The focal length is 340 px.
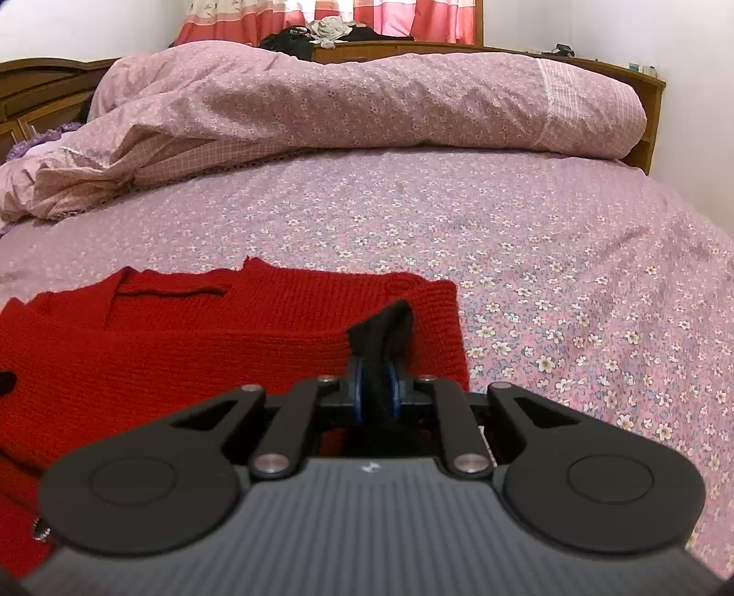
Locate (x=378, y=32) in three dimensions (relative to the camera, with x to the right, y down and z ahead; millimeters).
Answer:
(45, -1821, 1978)

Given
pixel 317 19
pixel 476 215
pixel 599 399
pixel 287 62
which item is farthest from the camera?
pixel 317 19

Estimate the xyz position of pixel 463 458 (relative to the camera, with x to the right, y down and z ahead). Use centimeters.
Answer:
(1.7, 3.3, 5.7)

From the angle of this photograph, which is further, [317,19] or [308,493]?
[317,19]

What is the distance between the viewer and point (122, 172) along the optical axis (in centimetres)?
47.6

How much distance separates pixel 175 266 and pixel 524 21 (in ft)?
9.208

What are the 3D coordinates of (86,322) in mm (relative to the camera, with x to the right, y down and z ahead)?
(-241, 32, 212)

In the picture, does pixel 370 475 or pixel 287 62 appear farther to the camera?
pixel 287 62

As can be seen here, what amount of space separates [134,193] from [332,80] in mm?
413

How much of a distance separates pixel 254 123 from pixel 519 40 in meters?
2.484

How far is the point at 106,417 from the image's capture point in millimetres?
143

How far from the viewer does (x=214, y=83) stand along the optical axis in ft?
1.543

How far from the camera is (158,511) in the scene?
38 millimetres

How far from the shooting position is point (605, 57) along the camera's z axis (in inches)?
57.18

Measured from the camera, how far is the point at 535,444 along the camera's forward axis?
2.29 inches

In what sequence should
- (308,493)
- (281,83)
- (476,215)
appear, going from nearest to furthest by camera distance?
1. (308,493)
2. (476,215)
3. (281,83)

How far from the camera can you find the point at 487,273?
25.2 centimetres

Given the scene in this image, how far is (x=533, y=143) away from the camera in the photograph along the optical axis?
525 mm

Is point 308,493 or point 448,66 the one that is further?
point 448,66

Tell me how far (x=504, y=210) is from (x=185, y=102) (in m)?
0.530

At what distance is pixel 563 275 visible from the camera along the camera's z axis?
0.805ft

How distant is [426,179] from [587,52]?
7.829 feet

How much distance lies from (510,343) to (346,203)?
0.252m
